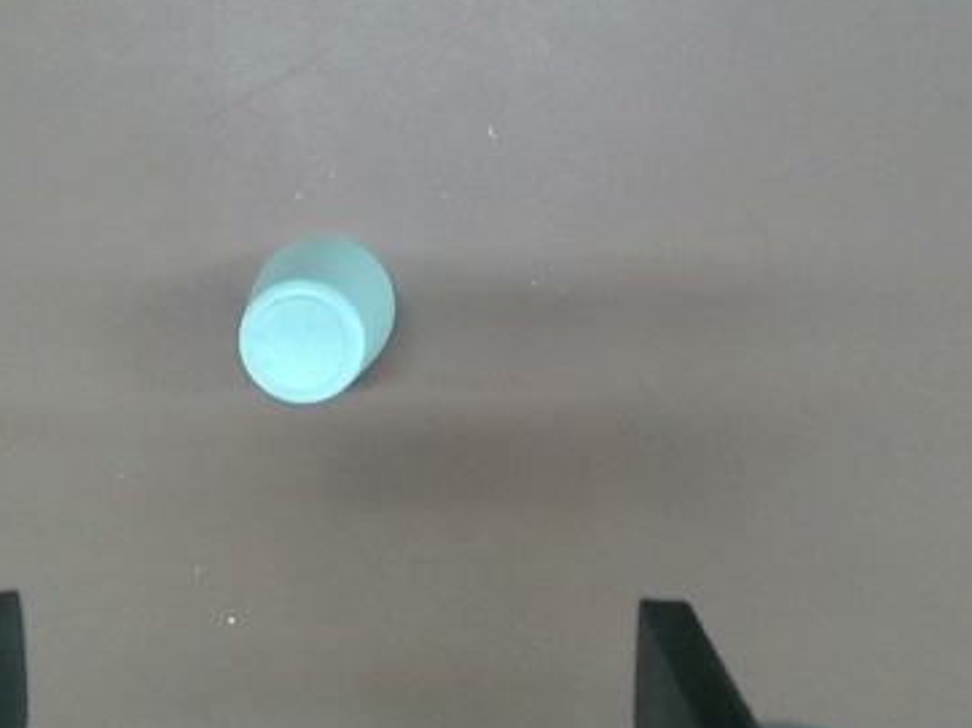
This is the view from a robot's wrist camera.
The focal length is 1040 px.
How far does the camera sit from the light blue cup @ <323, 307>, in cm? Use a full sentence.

The light blue cup @ <323, 307> lies at roughly 45.7 centimeters from the camera.

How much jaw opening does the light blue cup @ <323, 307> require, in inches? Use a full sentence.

The breadth of the light blue cup @ <323, 307> is about 2.5 inches.

